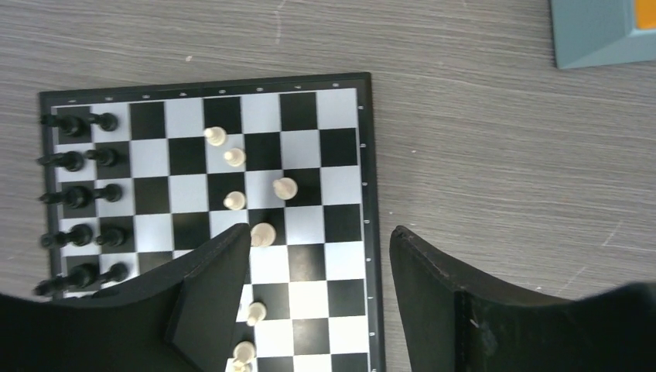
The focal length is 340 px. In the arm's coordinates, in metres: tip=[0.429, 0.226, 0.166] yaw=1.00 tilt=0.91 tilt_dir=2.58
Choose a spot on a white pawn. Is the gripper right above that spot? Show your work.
White pawn: at (215, 133)
Going straight down, the gripper lands at: (321, 217)
Error right in the picture ~ -0.084 m
Error up in the picture ~ 0.066 m
Picture right, in the arm's axes = (cos(yaw), sin(yaw)) = (cos(1.00), sin(1.00)) = (0.540, 0.841)
Picture up, in the arm's axes = (-sin(yaw), cos(yaw)) = (-0.841, 0.540)
Move = error right * picture right + error up * picture up = -0.084 * (0.540, 0.841) + 0.066 * (-0.841, 0.540) = (-0.101, -0.035) m
Goal = tip + move = (0.429, 0.226) + (-0.101, -0.035) = (0.328, 0.191) m
Length of the move = sqrt((-0.101)**2 + (-0.035)**2) = 0.107 m
Lined up (within 0.02 m)? 0.107 >= 0.02, so no
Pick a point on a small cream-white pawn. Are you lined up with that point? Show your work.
Small cream-white pawn: at (285, 187)
Going straight down, the gripper lands at: (321, 217)
Error right in the picture ~ -0.030 m
Error up in the picture ~ 0.024 m
Picture right, in the arm's axes = (cos(yaw), sin(yaw)) = (cos(1.00), sin(1.00)) = (0.540, 0.841)
Picture up, in the arm's axes = (-sin(yaw), cos(yaw)) = (-0.841, 0.540)
Move = error right * picture right + error up * picture up = -0.030 * (0.540, 0.841) + 0.024 * (-0.841, 0.540) = (-0.036, -0.012) m
Goal = tip + move = (0.429, 0.226) + (-0.036, -0.012) = (0.393, 0.214) m
Length of the move = sqrt((-0.036)**2 + (-0.012)**2) = 0.038 m
Lined up (within 0.02 m)? 0.038 >= 0.02, so no
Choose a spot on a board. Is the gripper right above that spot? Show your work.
Board: at (297, 120)
Going straight down, the gripper lands at: (321, 217)
Error right in the picture ~ -0.020 m
Error up in the picture ~ 0.080 m
Picture right, in the arm's axes = (cos(yaw), sin(yaw)) = (cos(1.00), sin(1.00)) = (0.540, 0.841)
Picture up, in the arm's axes = (-sin(yaw), cos(yaw)) = (-0.841, 0.540)
Move = error right * picture right + error up * picture up = -0.020 * (0.540, 0.841) + 0.080 * (-0.841, 0.540) = (-0.078, 0.026) m
Goal = tip + move = (0.429, 0.226) + (-0.078, 0.026) = (0.351, 0.252) m
Length of the move = sqrt((-0.078)**2 + 0.026**2) = 0.082 m
Lined up (within 0.02 m)? 0.082 >= 0.02, so no
